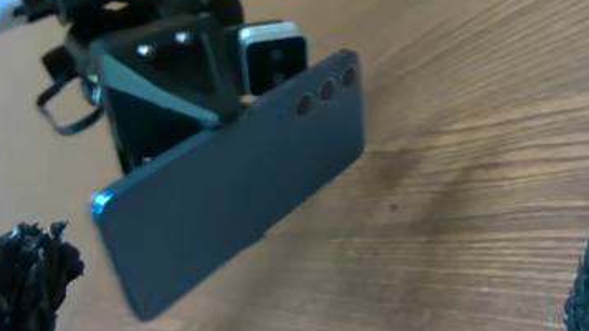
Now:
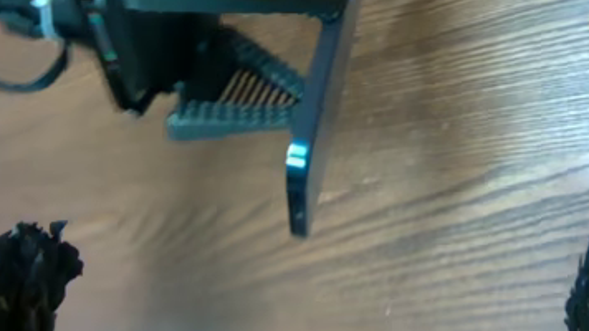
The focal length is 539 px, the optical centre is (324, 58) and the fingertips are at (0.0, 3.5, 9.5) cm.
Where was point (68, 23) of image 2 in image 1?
[101, 97]
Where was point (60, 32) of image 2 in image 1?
[100, 103]
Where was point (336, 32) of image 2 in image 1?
[217, 138]
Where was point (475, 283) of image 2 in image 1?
out of view
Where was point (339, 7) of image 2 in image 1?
[224, 119]
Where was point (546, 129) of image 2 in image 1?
out of view
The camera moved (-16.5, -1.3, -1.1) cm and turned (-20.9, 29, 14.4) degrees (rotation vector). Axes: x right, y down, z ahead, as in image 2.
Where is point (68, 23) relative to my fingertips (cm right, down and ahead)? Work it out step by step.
Same point in image 1: (101, 97)
Lens distortion: small
Without the rotation = (101, 97) rotated by (20.9, -29, -14.4) degrees = (-366, -5)
Shift in x = -366 − 68 = -434 px
Pixels from centre = -366 − 324 = -690 px
Depth = (focal length × move right − pixels from centre × move ahead) ÷ shift = (539 × (-16.5) − (-690) × (-1.1)) ÷ (-434) = (-8893.5 − 759) ÷ (-434) = -9652.5 ÷ (-434) = 22.2 cm
Right of the camera = (x − centre x) × depth ÷ focal length = (68 − 324) × 22.2 ÷ 539 = -10.5 cm
Down from the camera = (y − centre y) × depth ÷ focal length = (23 − 58) × 22.2 ÷ 539 = -1.4 cm
From the fingertips = (right, down, depth) − fingertips = (-10.5, -1.4, 22.2) − (0.0, 3.5, 9.5) = (-10.5, -4.9, 12.7) cm
If I closed now, would that point be between the fingertips? no
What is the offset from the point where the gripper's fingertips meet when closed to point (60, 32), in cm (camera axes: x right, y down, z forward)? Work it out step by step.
Same point in image 1: (100, 103)
Lens distortion: small
Without the rotation = (100, 103) rotated by (20.9, -29, -14.4) degrees = (-363, 4)
Shift in x = -363 − 60 = -423 px
Pixels from centre = -363 − 324 = -687 px
Depth = (focal length × move right − pixels from centre × move ahead) ÷ shift = (539 × (-16.5) − (-687) × (-1.1)) ÷ (-423) = (-8893.5 − 755.7) ÷ (-423) = -9649.2 ÷ (-423) = 22.8 cm
Right of the camera = (x − centre x) × depth ÷ focal length = (60 − 324) × 22.8 ÷ 539 = -11.2 cm
Down from the camera = (y − centre y) × depth ÷ focal length = (32 − 58) × 22.8 ÷ 539 = -1.1 cm
From the fingertips = (right, down, depth) − fingertips = (-11.2, -1.1, 22.8) − (0.0, 3.5, 9.5) = (-11.2, -4.6, 13.3) cm
If I closed now, would that point be between the fingertips? no
